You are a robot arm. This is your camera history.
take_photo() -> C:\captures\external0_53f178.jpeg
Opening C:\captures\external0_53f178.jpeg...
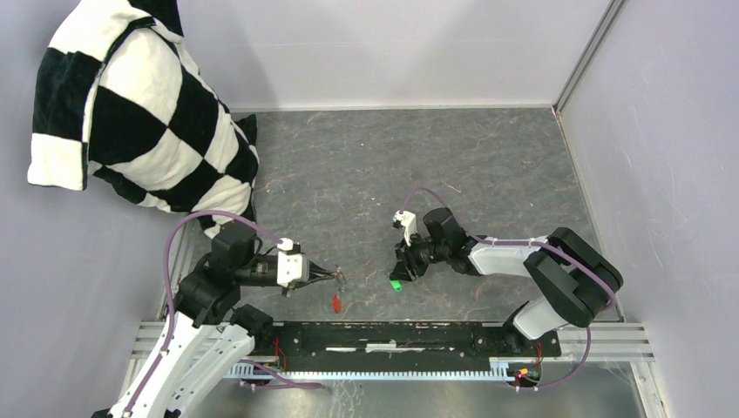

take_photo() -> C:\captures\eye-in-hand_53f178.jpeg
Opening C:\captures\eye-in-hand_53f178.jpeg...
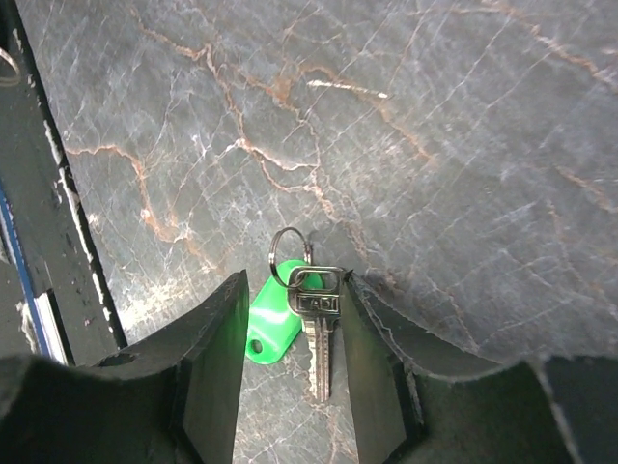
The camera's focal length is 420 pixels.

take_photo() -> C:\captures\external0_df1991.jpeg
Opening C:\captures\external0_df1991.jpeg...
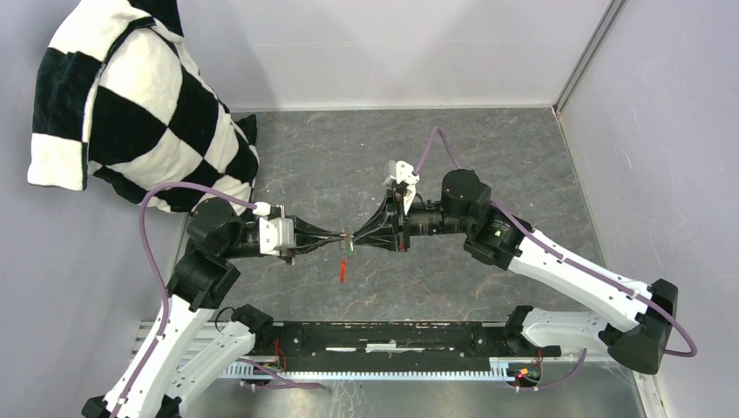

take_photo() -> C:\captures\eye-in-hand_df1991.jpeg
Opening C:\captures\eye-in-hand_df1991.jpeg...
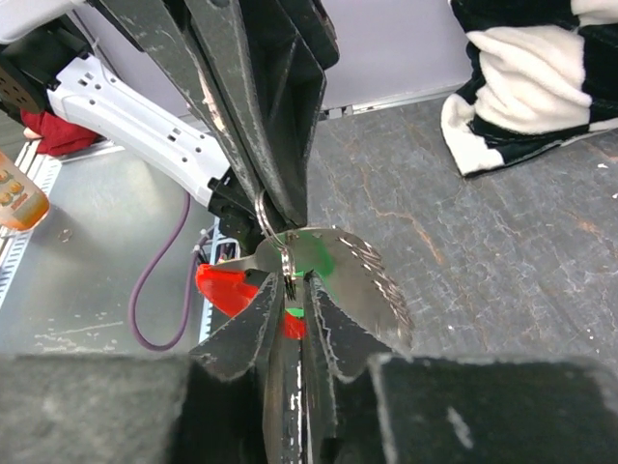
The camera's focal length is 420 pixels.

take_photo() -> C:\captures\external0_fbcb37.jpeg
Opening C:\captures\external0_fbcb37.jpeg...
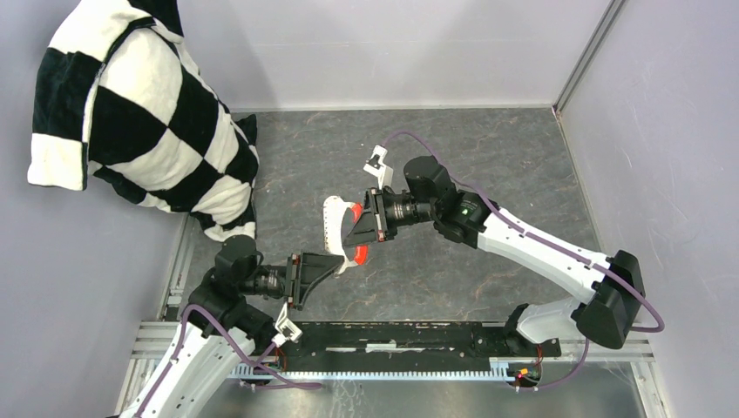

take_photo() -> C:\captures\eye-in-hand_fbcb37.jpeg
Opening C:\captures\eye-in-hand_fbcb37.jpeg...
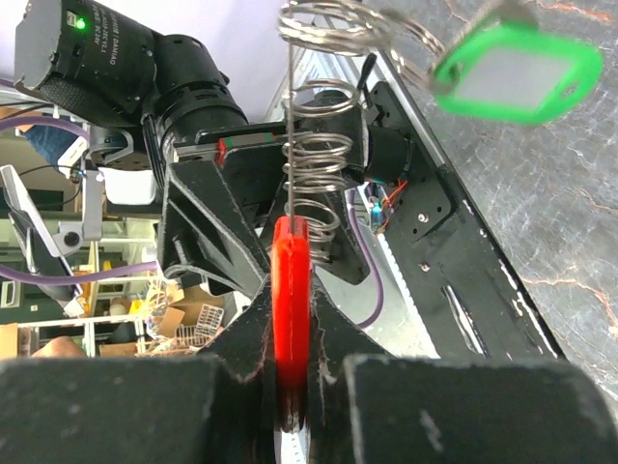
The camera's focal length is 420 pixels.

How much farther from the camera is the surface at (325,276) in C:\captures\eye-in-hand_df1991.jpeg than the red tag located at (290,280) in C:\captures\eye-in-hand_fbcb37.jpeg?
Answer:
7.4 cm
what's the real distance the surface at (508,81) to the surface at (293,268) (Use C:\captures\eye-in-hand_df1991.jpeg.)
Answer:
48.5 cm
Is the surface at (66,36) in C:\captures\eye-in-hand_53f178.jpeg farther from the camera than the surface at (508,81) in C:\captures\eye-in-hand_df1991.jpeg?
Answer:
nope
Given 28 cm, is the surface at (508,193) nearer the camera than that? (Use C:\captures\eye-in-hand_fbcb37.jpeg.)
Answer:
nope
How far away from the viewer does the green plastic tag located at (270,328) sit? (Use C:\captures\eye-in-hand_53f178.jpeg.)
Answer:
16.2 cm
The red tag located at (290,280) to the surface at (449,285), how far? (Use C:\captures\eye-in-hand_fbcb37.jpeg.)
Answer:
37.6 cm
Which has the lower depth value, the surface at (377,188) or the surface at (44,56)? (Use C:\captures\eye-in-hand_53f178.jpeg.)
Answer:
the surface at (377,188)
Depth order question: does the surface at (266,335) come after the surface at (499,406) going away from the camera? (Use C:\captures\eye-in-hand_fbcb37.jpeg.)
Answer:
yep
